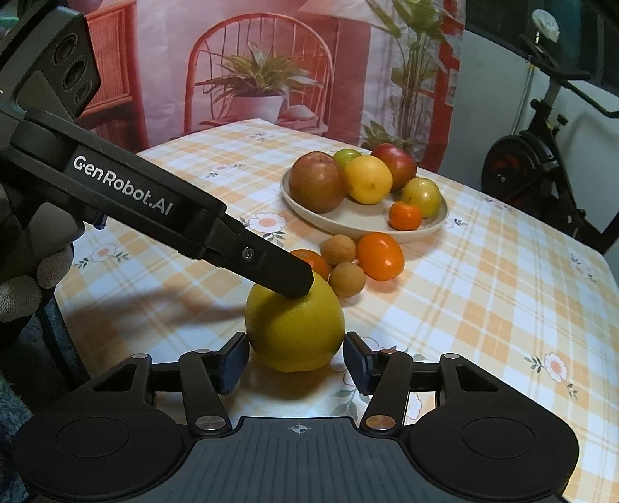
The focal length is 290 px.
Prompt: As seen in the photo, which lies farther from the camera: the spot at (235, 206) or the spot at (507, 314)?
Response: The spot at (235, 206).

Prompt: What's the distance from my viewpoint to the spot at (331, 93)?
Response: Approximately 73.4 centimetres.

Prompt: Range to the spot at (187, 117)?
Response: Approximately 67.2 centimetres.

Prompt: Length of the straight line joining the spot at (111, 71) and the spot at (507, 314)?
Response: Approximately 91.2 centimetres.

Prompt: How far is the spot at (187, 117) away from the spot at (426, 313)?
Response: Approximately 76.0 centimetres.

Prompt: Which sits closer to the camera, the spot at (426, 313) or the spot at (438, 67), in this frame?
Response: The spot at (426, 313).

